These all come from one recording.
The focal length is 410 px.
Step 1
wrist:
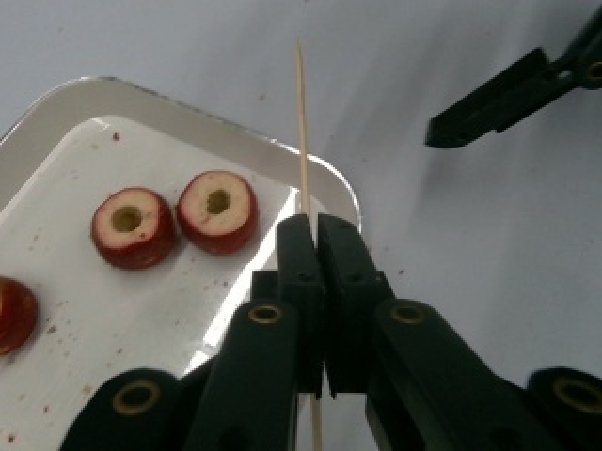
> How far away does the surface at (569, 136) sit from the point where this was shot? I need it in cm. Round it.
about 19 centimeters
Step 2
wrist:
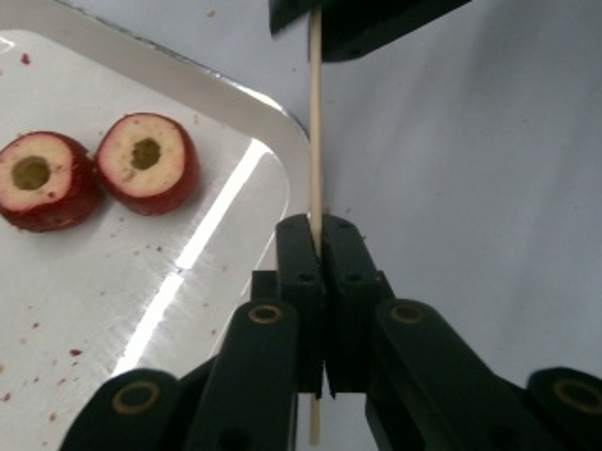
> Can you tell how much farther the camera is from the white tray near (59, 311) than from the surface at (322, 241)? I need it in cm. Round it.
about 3 centimeters
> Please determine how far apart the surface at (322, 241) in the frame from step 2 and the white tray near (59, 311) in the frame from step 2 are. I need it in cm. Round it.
about 9 centimeters
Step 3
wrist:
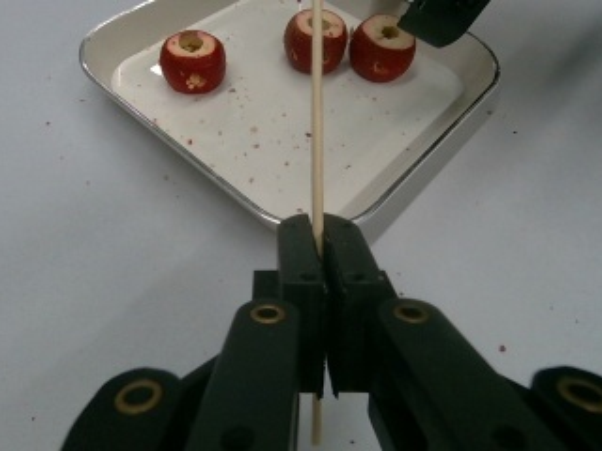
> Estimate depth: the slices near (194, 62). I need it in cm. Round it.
about 17 centimeters
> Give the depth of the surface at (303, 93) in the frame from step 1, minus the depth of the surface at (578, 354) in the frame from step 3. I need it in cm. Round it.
5 centimeters
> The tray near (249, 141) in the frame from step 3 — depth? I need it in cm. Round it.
about 17 centimeters
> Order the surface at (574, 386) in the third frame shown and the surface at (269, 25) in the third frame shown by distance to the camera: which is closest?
the surface at (574, 386) in the third frame shown
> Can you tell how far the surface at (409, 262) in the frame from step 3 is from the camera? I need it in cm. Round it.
about 15 centimeters
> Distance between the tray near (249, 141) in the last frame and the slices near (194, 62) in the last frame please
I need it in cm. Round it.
about 4 centimeters
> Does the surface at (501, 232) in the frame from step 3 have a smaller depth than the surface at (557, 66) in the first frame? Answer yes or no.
no
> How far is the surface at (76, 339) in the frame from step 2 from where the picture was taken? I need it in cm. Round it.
about 12 centimeters
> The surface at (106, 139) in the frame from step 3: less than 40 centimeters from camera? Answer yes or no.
yes
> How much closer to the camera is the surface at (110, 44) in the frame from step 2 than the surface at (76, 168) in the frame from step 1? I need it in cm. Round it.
4 centimeters
